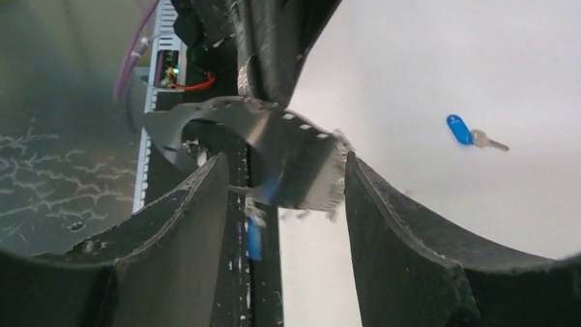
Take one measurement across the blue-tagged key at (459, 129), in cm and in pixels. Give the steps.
Physical size ≈ 4.6 cm
Edges: (450, 115), (469, 144)
Size in pixels = √((469 - 450)² + (144 - 115)²) = 35 px
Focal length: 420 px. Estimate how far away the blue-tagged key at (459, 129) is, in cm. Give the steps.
Distance from the camera = focal length · physical size / size in pixels = 420 · 4.6 / 35 = 55.2 cm
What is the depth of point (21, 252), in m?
0.432
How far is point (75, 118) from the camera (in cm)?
51.6
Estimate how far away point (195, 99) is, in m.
0.542
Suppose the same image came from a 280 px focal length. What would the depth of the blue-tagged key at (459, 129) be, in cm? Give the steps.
Distance from the camera = focal length · physical size / size in pixels = 280 · 4.6 / 35 = 36.8 cm
